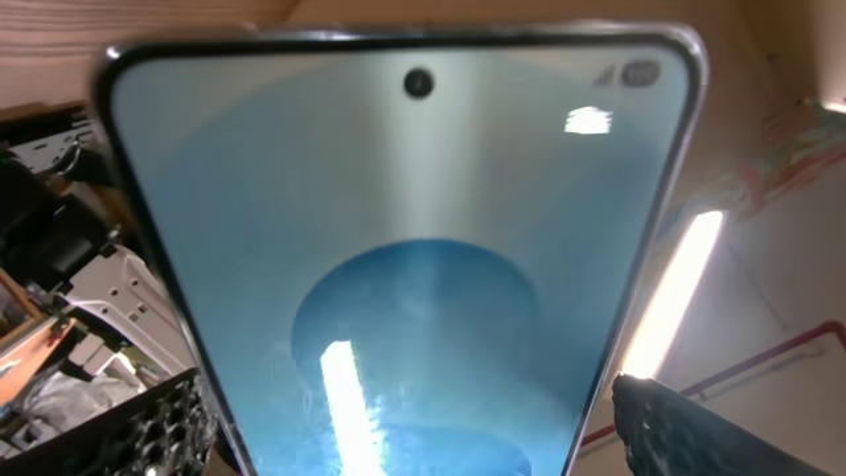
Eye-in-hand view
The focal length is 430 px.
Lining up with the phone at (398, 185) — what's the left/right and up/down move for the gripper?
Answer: 0.3 centimeters left / 4.8 centimeters up
